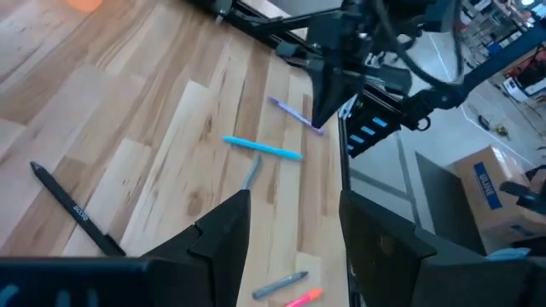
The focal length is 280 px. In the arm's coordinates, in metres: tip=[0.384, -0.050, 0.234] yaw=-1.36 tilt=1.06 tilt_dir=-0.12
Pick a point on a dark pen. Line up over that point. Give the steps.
Dark pen: at (103, 240)
Going straight down, the gripper lands at: (164, 295)
Offset right in the picture ~ -0.071 m
Offset up in the picture ~ 0.044 m
Picture right, in the arm's axes = (cos(yaw), sin(yaw)) = (cos(-1.36), sin(-1.36)) = (0.209, -0.978)
Picture up, in the arm's axes = (-sin(yaw), cos(yaw)) = (0.978, 0.209)
Move = offset right * picture right + offset up * picture up = -0.071 * (0.209, -0.978) + 0.044 * (0.978, 0.209) = (0.028, 0.079) m
Target = tip + move = (0.384, -0.050) + (0.028, 0.079) = (0.412, 0.029) m
Length of the move = sqrt(0.028**2 + 0.079**2) = 0.084 m
Lined up before moving (within 0.02 m)? 0.084 >= 0.02, so no
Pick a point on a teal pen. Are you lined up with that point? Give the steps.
Teal pen: at (285, 153)
Going straight down, the gripper lands at: (164, 295)
Offset right in the picture ~ 0.147 m
Offset up in the picture ~ 0.230 m
Picture right, in the arm's axes = (cos(yaw), sin(yaw)) = (cos(-1.36), sin(-1.36)) = (0.209, -0.978)
Picture up, in the arm's axes = (-sin(yaw), cos(yaw)) = (0.978, 0.209)
Move = offset right * picture right + offset up * picture up = 0.147 * (0.209, -0.978) + 0.230 * (0.978, 0.209) = (0.256, -0.096) m
Target = tip + move = (0.384, -0.050) + (0.256, -0.096) = (0.640, -0.146) m
Length of the move = sqrt(0.256**2 + (-0.096)**2) = 0.273 m
Lined up (within 0.02 m)? 0.273 >= 0.02, so no
